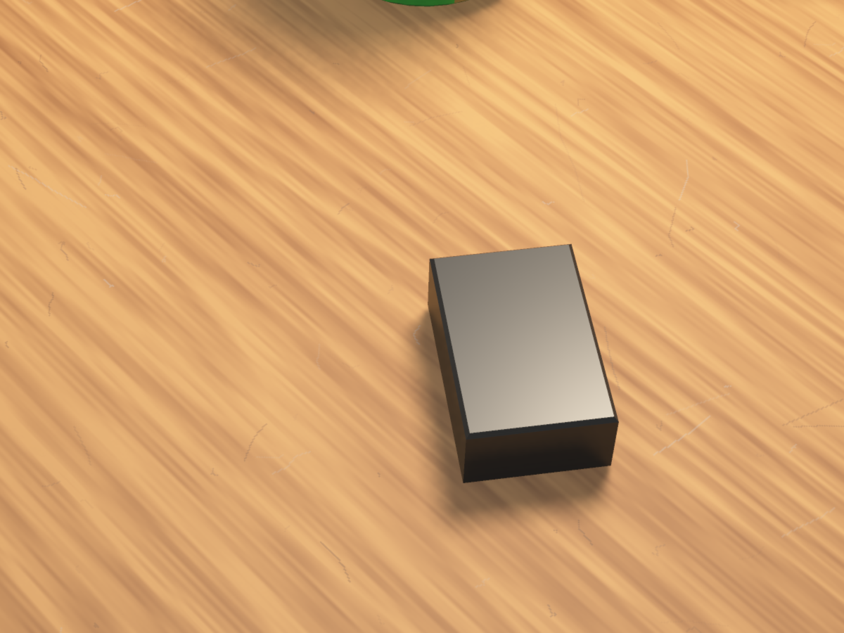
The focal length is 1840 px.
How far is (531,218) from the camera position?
52.8 centimetres

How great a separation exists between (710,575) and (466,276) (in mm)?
100

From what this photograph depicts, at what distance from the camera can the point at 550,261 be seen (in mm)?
489

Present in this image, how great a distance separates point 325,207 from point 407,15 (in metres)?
0.084

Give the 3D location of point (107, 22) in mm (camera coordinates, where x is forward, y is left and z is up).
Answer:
(574, 98, 92)

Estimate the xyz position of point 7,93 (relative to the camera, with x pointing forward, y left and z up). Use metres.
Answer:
(0.554, 0.125, 0.067)

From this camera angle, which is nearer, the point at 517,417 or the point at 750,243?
the point at 517,417

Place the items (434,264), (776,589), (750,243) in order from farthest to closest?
(750,243) → (434,264) → (776,589)

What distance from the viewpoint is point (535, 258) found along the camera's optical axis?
0.490 m

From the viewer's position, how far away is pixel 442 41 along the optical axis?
57.2 centimetres

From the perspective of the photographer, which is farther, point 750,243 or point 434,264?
point 750,243

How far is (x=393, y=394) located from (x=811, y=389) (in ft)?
0.367

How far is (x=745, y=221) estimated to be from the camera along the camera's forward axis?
0.529 meters

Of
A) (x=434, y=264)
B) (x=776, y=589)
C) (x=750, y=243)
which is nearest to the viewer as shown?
(x=776, y=589)

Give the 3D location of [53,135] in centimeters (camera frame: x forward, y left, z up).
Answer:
(54.4, 10.9, 5.4)

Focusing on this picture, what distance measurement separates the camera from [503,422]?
457 millimetres

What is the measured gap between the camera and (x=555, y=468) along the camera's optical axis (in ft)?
1.546

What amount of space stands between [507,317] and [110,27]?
0.583 feet

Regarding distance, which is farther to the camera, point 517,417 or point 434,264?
point 434,264

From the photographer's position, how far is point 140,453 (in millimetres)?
475

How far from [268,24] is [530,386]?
0.173m

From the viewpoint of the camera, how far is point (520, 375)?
46.6 cm
